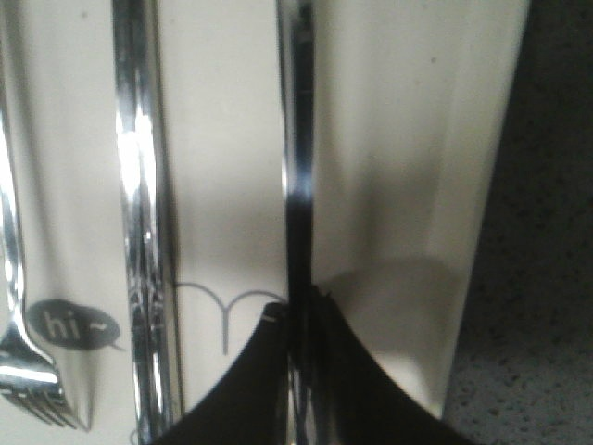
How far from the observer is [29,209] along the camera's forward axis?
13.5 centimetres

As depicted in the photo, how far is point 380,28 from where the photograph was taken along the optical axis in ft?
0.336

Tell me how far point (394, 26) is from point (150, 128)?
65mm

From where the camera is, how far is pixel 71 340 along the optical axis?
0.491 feet

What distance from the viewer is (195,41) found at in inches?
4.36

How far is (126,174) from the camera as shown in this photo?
0.126 meters

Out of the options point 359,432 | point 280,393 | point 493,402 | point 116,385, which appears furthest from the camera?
point 116,385

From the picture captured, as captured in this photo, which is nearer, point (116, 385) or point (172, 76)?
point (172, 76)

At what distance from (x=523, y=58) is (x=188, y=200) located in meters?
0.088

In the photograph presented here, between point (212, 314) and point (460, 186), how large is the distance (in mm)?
79

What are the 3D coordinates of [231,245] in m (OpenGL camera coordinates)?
(-0.018, -0.009, -0.128)

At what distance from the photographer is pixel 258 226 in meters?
0.125

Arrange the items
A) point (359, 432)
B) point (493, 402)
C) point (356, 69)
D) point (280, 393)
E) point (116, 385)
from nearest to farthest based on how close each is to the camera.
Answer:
point (359, 432)
point (280, 393)
point (356, 69)
point (493, 402)
point (116, 385)

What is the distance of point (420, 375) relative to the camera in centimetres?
13.1

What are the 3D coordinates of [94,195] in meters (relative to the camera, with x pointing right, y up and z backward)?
(-0.056, 0.005, -0.130)

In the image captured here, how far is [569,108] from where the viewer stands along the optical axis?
0.103 m

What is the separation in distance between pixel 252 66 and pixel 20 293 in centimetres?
10.3

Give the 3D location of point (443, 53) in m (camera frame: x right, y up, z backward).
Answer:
(0.033, 0.035, -0.102)

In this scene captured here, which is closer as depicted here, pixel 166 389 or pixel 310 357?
pixel 310 357

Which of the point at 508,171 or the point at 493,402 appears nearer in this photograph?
the point at 508,171

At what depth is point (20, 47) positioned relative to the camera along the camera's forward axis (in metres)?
0.119

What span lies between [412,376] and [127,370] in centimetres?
9.0
